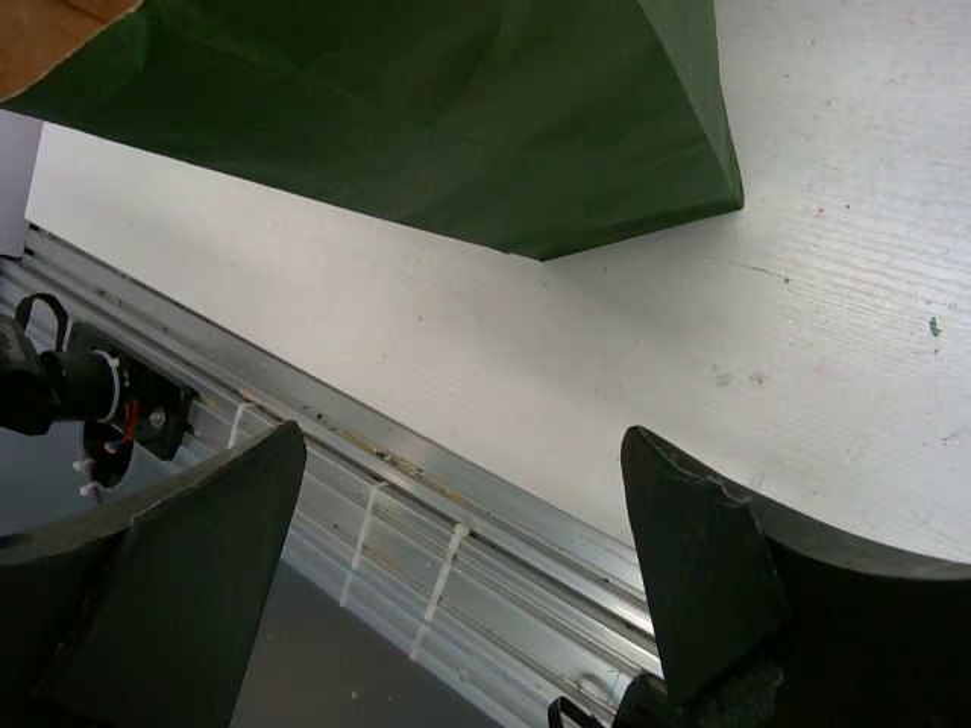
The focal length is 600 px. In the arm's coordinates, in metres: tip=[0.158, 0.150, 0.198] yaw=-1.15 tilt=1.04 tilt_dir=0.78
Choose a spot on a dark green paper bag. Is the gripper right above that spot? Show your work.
Dark green paper bag: at (543, 129)
Going straight down, the gripper lands at: (655, 424)
Gap right in the image ~ 0.008 m, ignoring height (the point only appears left of the landing spot because of the viewpoint)
Gap up in the image ~ 0.092 m
Image right, in the arm's axes = (cos(yaw), sin(yaw)) = (cos(-1.15), sin(-1.15)) = (0.408, -0.913)
Image up, in the arm's axes = (-sin(yaw), cos(yaw)) = (0.913, 0.408)
Move = gap right * image right + gap up * image up = 0.008 * (0.408, -0.913) + 0.092 * (0.913, 0.408) = (0.087, 0.030) m
Target = tip + move = (0.158, 0.150) + (0.087, 0.030) = (0.245, 0.180) m
Distance to move = sqrt(0.087**2 + 0.030**2) = 0.092 m
Lined up (within 0.02 m)? 0.092 >= 0.02, so no
